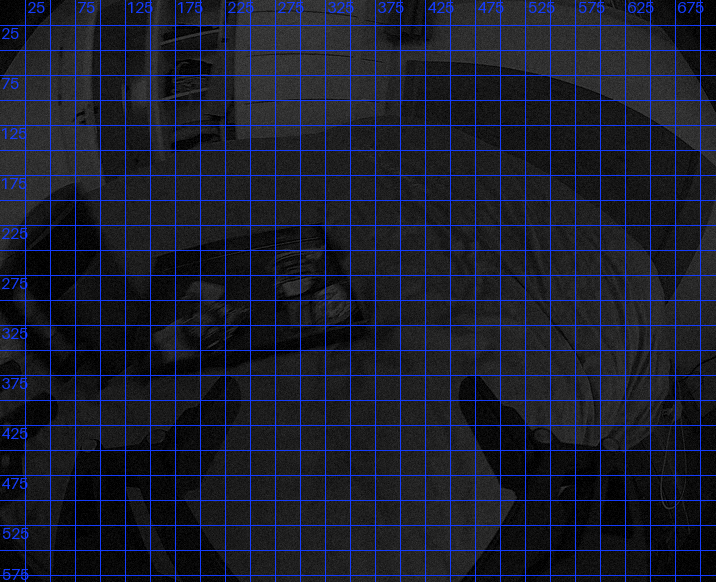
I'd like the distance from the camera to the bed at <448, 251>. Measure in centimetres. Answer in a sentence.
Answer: From the viewpoint of this photo, the bed at <448, 251> is 45.2 cm away.
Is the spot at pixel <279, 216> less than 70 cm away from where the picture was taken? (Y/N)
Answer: Y.
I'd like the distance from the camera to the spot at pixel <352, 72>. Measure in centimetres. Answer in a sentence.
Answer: In camera coordinates, the spot at pixel <352, 72> has a depth of 120.4 cm.
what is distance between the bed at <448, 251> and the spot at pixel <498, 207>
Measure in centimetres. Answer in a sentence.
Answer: The distance from the bed at <448, 251> to the spot at pixel <498, 207> is 16.3 cm.
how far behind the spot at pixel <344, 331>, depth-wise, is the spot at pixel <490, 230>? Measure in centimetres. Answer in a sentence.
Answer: Along the optical axis, the spot at pixel <490, 230> is offset behind the spot at pixel <344, 331> by 14.0 cm.
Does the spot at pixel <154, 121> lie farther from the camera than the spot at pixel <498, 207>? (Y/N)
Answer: Y.
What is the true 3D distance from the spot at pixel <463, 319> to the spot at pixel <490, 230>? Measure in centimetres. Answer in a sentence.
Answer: Going straight from the spot at pixel <463, 319> to the spot at pixel <490, 230> covers 23.0 cm.
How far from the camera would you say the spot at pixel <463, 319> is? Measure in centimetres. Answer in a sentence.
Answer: Looking through the camera, the spot at pixel <463, 319> is about 33.3 cm away.
